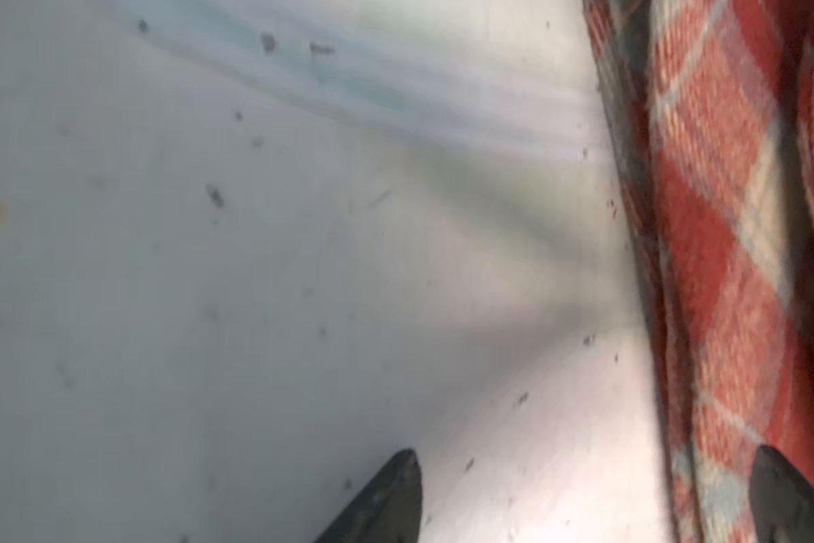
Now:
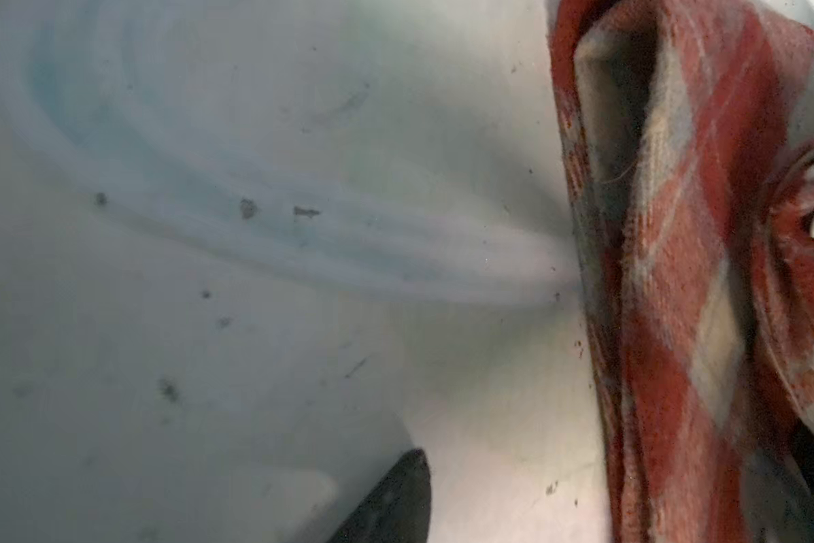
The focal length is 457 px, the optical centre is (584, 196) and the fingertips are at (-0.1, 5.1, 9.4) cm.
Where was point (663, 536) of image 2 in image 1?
[705, 390]
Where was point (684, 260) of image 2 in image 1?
[721, 108]
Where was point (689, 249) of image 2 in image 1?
[728, 97]
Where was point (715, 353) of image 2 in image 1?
[772, 221]
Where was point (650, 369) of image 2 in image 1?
[682, 215]
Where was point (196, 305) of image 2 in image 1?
[230, 125]
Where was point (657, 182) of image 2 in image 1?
[673, 5]
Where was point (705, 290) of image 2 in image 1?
[754, 149]
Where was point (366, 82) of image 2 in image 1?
out of view
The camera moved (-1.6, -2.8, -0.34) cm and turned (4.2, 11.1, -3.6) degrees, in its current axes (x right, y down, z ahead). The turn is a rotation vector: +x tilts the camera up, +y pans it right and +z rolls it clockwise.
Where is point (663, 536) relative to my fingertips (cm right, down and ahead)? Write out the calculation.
In image 1: (705, 390)
Lens distortion: small, but non-square pixels can throw off triangulation
Depth ≈ 12.0 cm
Right of the camera ≈ 2.1 cm
Down from the camera ≈ 8.3 cm
From the fingertips = (right, down, depth) - fingertips = (2.1, 8.3, 12.0) - (-0.1, 5.1, 9.4) = (2.2, 3.2, 2.6) cm
Between the fingers? no
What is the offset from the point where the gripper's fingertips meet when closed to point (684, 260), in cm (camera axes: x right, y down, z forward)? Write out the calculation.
In image 1: (721, 108)
Lens distortion: small
With the camera's turn undone = (721, 108) rotated by (-4.2, -11.1, 3.6) degrees = (632, 151)
Parallax in y = 151 - 260 = -109 px
Pixels from centre = 151 - 196 = -45 px
Depth = (focal length × move down - pixels from centre × move ahead) / parallax = (457 × (-2.8) - (-45) × (-0.34)) / (-109) = (-1279.6 - 15.3) / (-109) = -1294.9 / (-109) = 11.9 cm
Right of the camera = (x - centre x) × depth / focal length = (684 - 584) × 11.9 / 457 = 2.6 cm
Down from the camera = (y - centre y) × depth / focal length = (260 - 196) × 11.9 / 457 = 1.7 cm
From the fingertips = (right, down, depth) - fingertips = (2.6, 1.7, 11.9) - (-0.1, 5.1, 9.4) = (2.7, -3.4, 2.5) cm
Between the fingers? no
